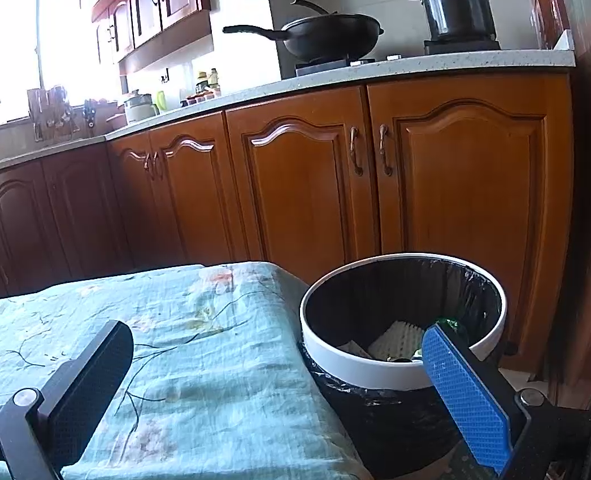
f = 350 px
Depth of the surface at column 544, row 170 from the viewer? 22.1 in
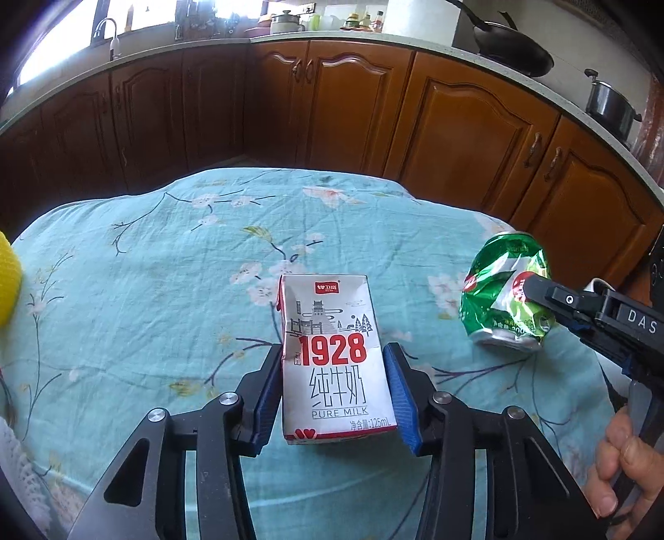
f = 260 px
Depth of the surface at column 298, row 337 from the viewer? 4.5 in
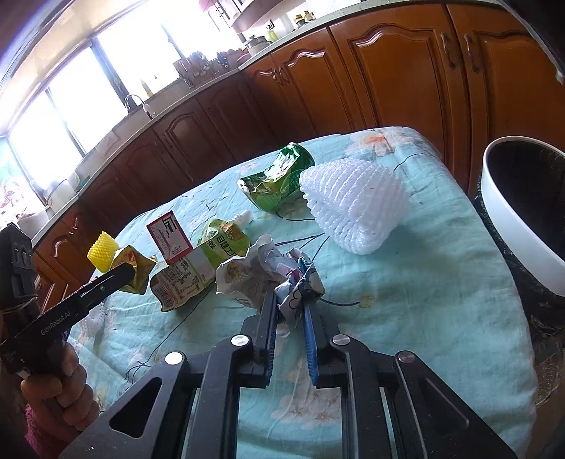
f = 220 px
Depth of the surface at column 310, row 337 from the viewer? 3.2 in
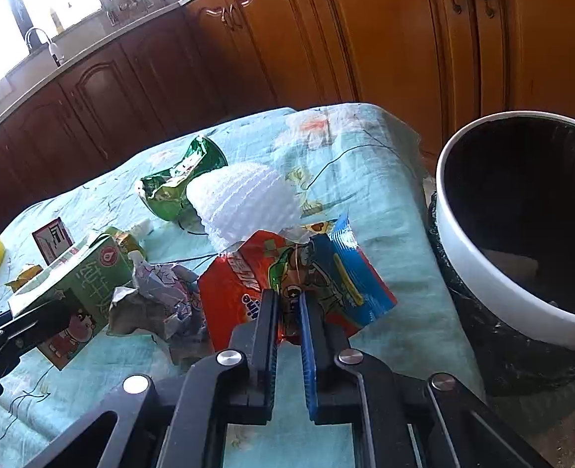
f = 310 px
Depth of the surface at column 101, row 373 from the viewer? 7.2 in
